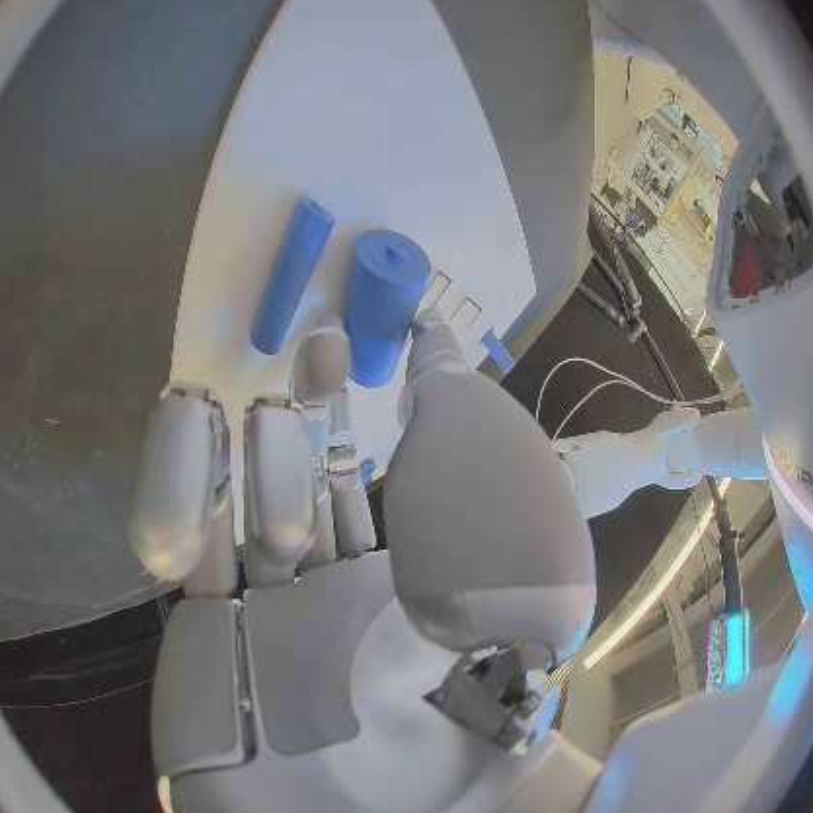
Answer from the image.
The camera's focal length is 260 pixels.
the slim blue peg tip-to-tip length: 4.9 centimeters
